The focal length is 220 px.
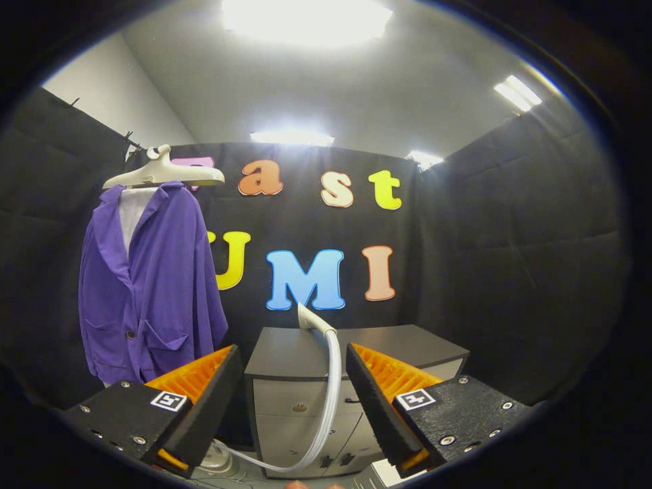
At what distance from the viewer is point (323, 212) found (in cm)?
108.6

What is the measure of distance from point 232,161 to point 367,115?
2.250m

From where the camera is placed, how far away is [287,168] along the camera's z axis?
111.2 cm

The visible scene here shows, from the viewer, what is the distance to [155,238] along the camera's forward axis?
1.175 ft

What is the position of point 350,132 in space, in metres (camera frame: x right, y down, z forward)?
(0.414, -1.844, 2.838)

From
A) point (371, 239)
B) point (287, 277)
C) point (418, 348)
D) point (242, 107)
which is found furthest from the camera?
point (242, 107)

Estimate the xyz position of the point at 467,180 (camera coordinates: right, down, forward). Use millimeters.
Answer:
(687, -350, 864)

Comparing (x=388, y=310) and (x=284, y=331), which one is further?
(x=388, y=310)

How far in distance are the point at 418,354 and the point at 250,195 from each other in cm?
101.5

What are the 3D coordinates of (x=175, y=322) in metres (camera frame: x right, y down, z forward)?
(-0.295, 0.180, 0.344)

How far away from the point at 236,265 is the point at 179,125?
9.177 ft

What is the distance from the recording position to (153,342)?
0.984 feet

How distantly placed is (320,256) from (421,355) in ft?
2.285

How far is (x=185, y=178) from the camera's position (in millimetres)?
426

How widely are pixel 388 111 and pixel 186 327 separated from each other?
308.6cm

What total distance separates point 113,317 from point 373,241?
3.575 feet

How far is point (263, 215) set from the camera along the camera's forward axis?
3.338ft

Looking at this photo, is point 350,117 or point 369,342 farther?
point 350,117

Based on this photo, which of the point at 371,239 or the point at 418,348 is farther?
the point at 371,239

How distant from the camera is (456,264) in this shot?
89.3 centimetres

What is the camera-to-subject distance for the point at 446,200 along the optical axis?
999mm

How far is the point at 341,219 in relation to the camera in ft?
3.595

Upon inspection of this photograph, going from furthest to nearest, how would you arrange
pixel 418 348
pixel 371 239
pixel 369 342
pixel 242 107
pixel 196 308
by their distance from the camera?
pixel 242 107
pixel 371 239
pixel 369 342
pixel 418 348
pixel 196 308
